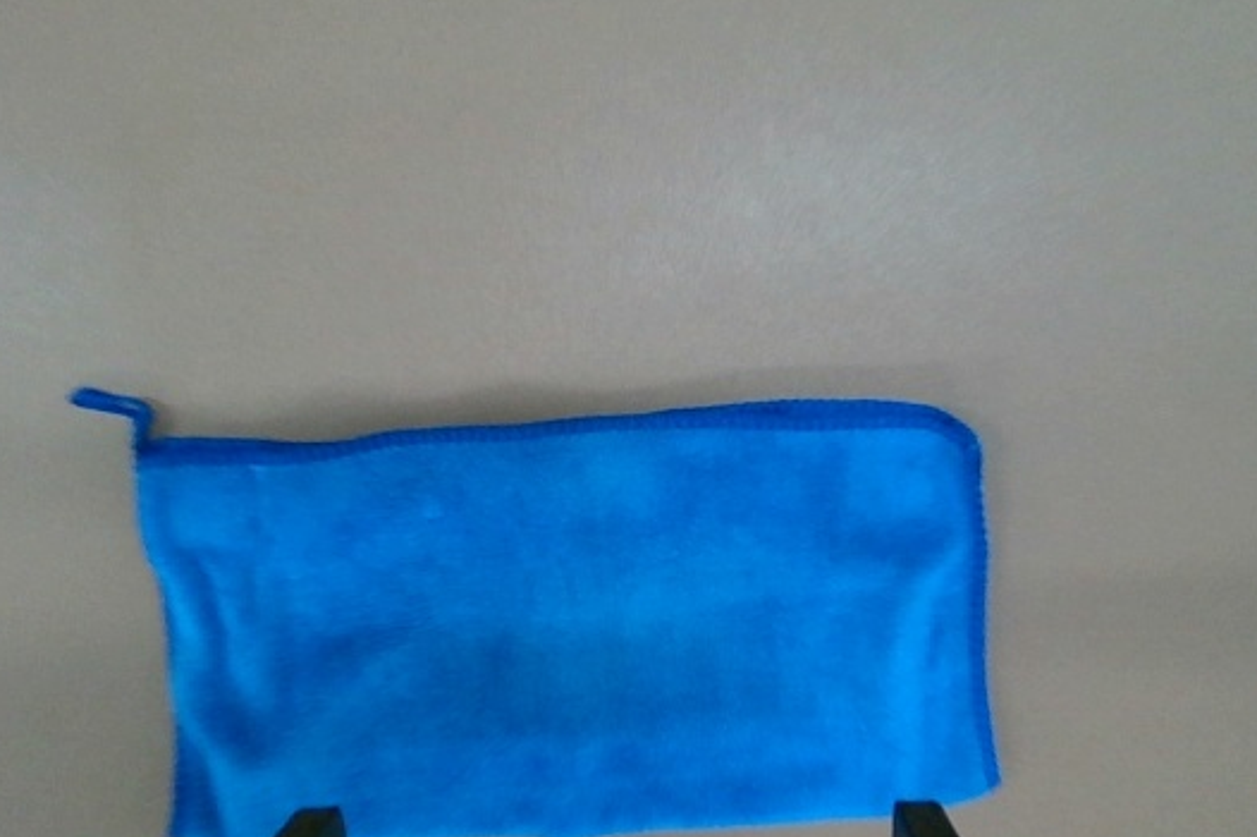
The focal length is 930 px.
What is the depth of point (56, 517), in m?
0.313
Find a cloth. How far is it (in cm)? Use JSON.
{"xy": [684, 618], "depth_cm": 31.9}
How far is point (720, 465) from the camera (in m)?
0.309
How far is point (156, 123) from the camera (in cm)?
29.0
